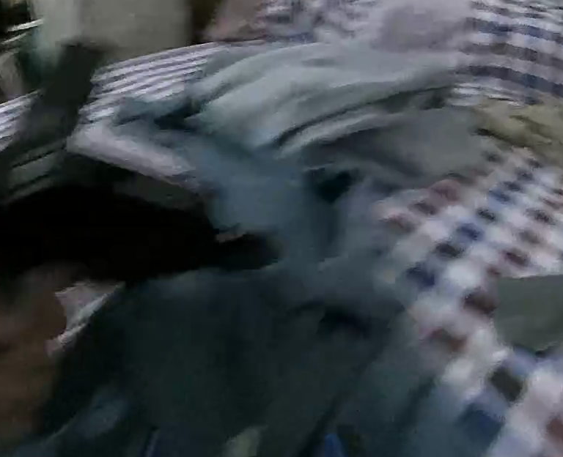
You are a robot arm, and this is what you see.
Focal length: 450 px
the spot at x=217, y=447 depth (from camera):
7.8in.
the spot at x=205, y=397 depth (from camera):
8.6in.
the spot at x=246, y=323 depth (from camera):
10.2in.
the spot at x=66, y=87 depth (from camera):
7.0in.
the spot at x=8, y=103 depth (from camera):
27.9in.
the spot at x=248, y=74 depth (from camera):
20.3in.
